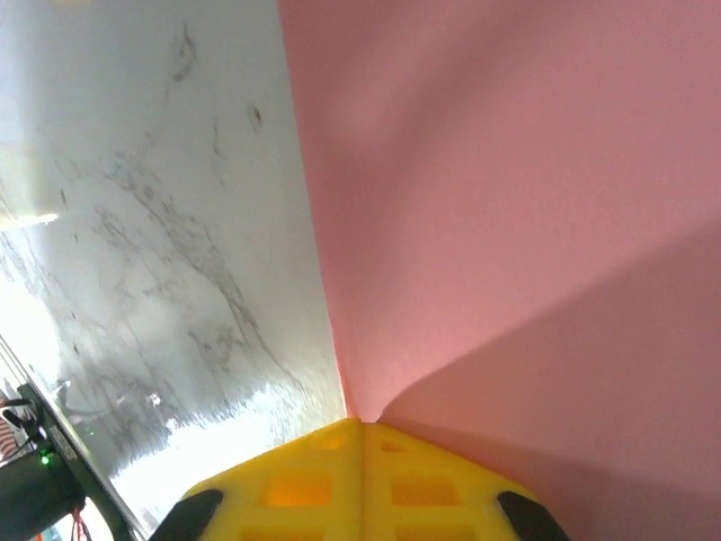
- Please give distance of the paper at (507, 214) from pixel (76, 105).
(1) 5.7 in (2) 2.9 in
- 1
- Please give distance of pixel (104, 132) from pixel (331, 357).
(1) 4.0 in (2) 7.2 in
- 1
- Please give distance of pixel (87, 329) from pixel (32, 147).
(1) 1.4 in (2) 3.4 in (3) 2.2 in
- 2
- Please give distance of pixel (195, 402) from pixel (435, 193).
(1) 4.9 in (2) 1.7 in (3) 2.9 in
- 1
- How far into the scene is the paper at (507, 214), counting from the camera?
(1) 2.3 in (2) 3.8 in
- 1
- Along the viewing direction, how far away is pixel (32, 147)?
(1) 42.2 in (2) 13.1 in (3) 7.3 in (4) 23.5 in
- 3
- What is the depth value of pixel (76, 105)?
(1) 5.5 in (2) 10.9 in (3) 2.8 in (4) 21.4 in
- 1
